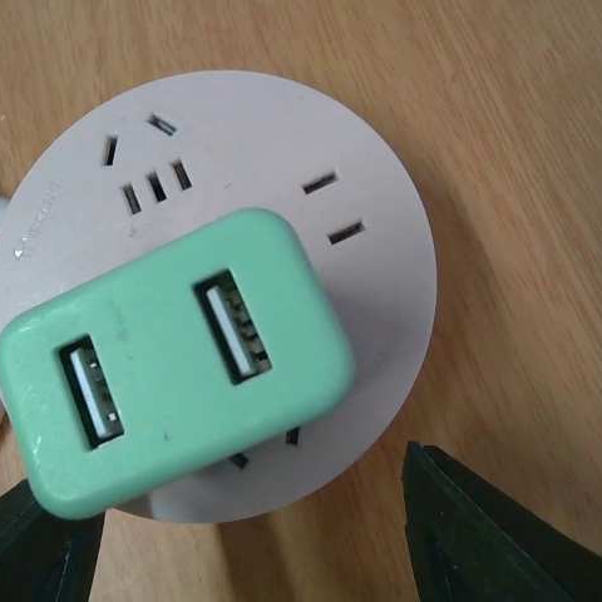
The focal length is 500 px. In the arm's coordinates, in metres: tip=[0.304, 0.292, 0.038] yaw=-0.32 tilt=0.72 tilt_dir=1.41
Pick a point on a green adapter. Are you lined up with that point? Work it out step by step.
Green adapter: at (205, 348)
Where the gripper would land if it went straight down: (252, 472)
Offset right in the image ≈ 0.001 m
Offset up in the image ≈ 0.017 m
Image right, in the arm's axes = (cos(yaw), sin(yaw)) = (cos(-0.32), sin(-0.32)) = (0.949, -0.315)
Image up, in the arm's axes = (-sin(yaw), cos(yaw)) = (0.315, 0.949)
Move = offset right * image right + offset up * image up = 0.001 * (0.949, -0.315) + 0.017 * (0.315, 0.949) = (0.006, 0.016) m
New position = tip + move = (0.304, 0.292) + (0.006, 0.016) = (0.310, 0.308) m
Distance to move = sqrt(0.006^2 + 0.016^2) = 0.017 m
Lined up (within 0.02 m)? 0.017 < 0.02, so yes
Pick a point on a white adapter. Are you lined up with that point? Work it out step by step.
White adapter: at (187, 149)
Where the gripper would land if it went straight down: (252, 472)
Offset right in the image ≈ -0.015 m
Offset up in the image ≈ 0.070 m
Image right, in the arm's axes = (cos(yaw), sin(yaw)) = (cos(-0.32), sin(-0.32)) = (0.949, -0.315)
Image up, in the arm's axes = (-sin(yaw), cos(yaw)) = (0.315, 0.949)
Move = offset right * image right + offset up * image up = -0.015 * (0.949, -0.315) + 0.070 * (0.315, 0.949) = (0.008, 0.071) m
New position = tip + move = (0.304, 0.292) + (0.008, 0.071) = (0.312, 0.363) m
Distance to move = sqrt(0.008^2 + 0.071^2) = 0.071 m
Lined up (within 0.02 m)? 0.071 >= 0.02, so no
